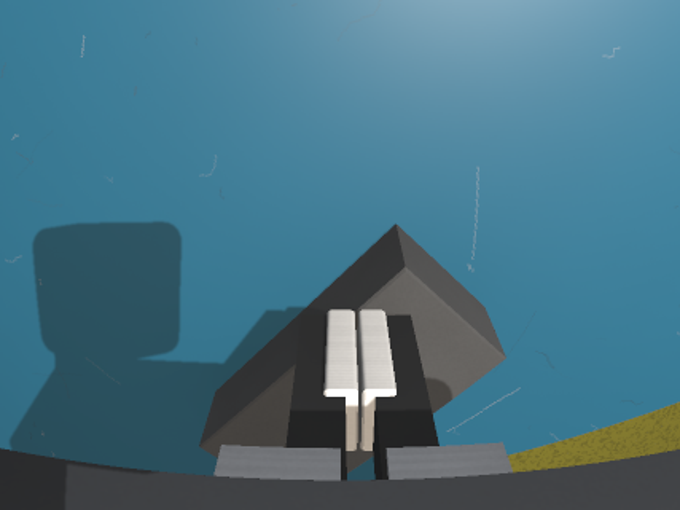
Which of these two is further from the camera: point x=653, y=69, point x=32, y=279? point x=32, y=279
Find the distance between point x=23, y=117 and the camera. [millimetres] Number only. 140
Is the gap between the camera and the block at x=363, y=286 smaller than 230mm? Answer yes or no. Yes.
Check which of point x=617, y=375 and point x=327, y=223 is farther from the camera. point x=617, y=375
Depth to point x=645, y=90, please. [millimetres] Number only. 134
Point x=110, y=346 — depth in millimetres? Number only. 177
